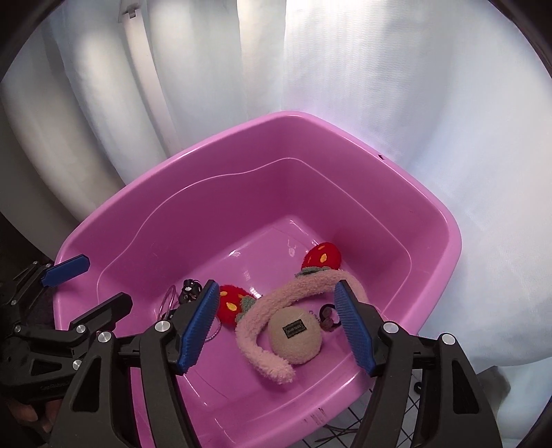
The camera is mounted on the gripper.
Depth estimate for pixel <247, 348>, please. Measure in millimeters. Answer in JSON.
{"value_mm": 183}
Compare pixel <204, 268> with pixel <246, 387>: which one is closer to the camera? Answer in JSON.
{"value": "pixel <246, 387>"}
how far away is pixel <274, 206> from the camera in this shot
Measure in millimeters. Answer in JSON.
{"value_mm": 320}
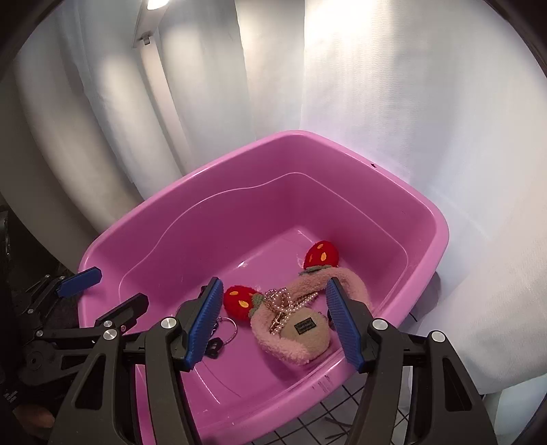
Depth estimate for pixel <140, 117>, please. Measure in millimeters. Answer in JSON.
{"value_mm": 263}
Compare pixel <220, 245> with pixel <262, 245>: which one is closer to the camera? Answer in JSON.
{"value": "pixel <220, 245>"}
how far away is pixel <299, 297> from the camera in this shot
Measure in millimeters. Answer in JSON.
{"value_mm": 284}
